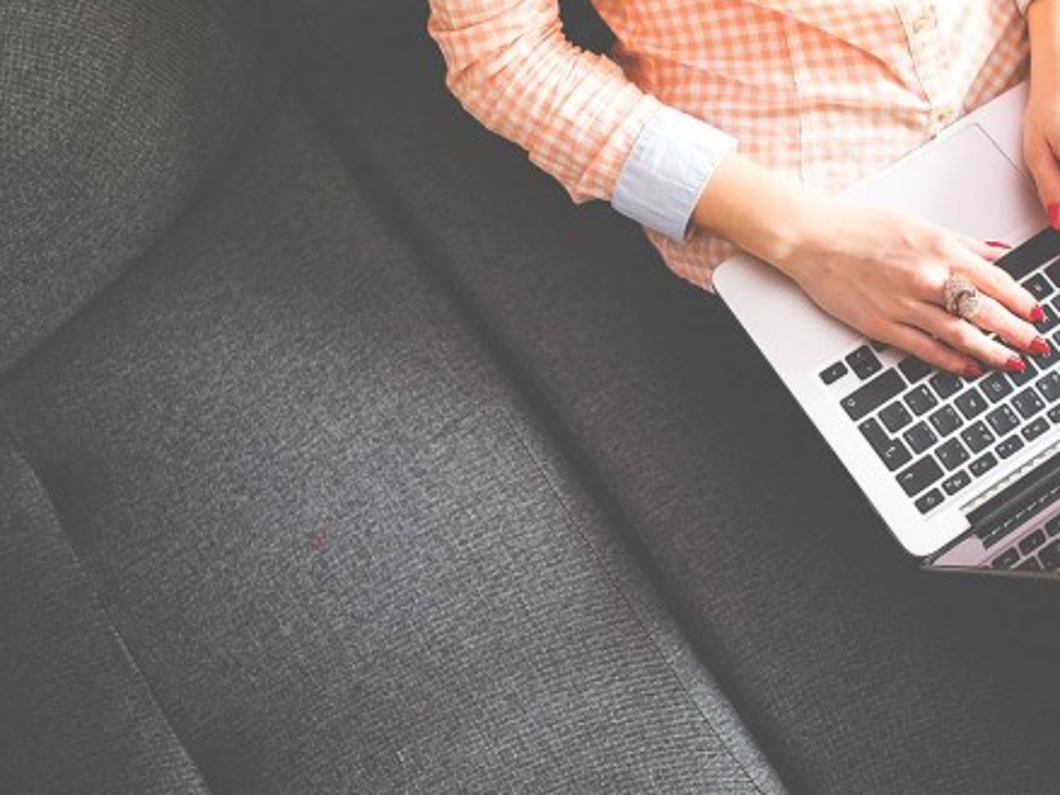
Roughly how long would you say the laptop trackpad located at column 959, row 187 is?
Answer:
12 cm
